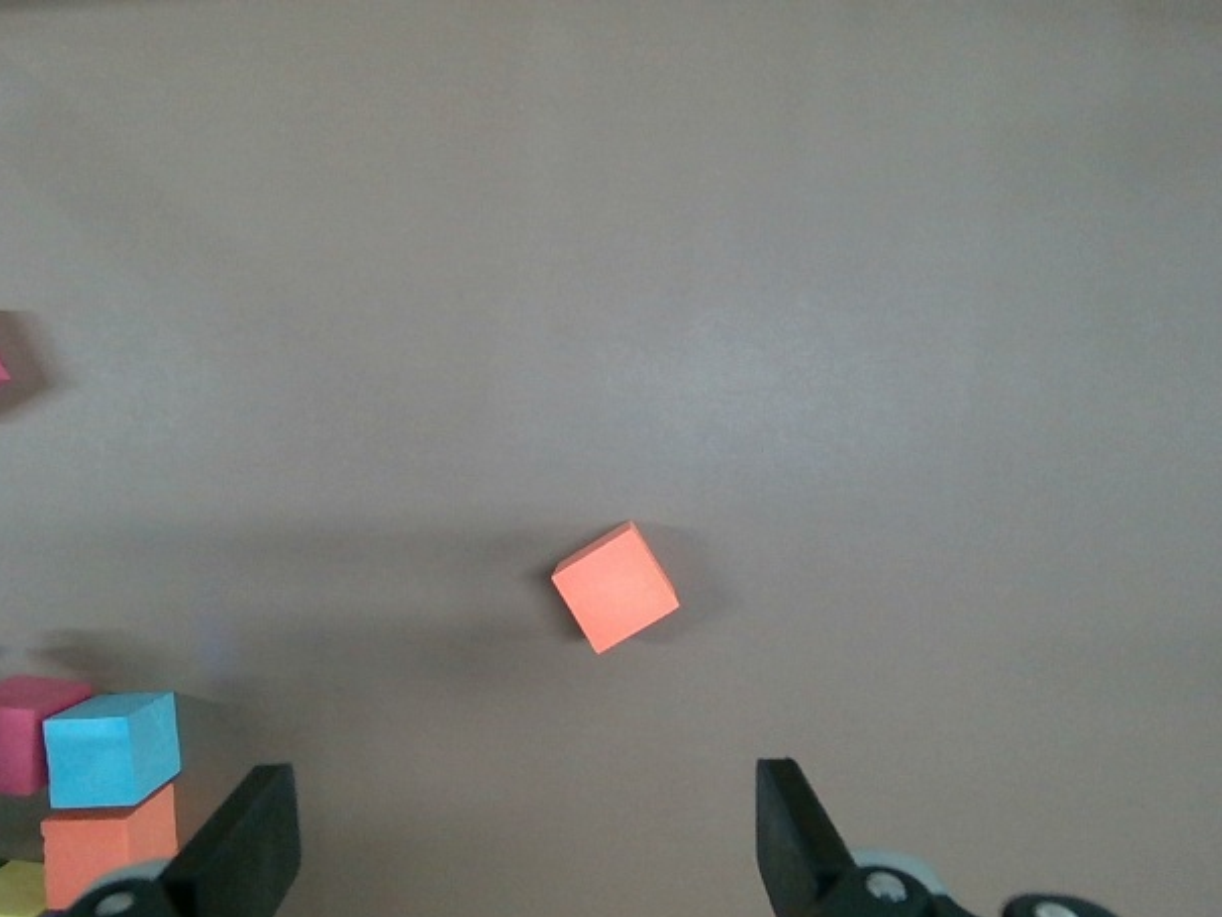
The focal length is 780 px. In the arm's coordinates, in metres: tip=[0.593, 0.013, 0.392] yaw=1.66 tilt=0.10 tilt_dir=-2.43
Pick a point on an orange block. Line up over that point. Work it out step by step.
Orange block: at (613, 584)
Where the gripper would land: (591, 563)
Gap right in the image ≈ 0.014 m
Gap up in the image ≈ -0.013 m
Image right, in the arm's axes = (cos(yaw), sin(yaw)) = (cos(1.66), sin(1.66)) = (-0.089, 0.996)
Image up, in the arm's axes = (-sin(yaw), cos(yaw)) = (-0.996, -0.089)
Move = gap right · image right + gap up · image up = 0.014 · (-0.089, 0.996) + (-0.013) · (-0.996, -0.089) = (0.012, 0.015) m
Goal = tip + move = (0.593, 0.013) + (0.012, 0.015) = (0.605, 0.028) m
Distance to move = √(0.012² + 0.015²) = 0.019 m
Lined up to begin with (within 0.02 m)? 0.019 < 0.02, so yes
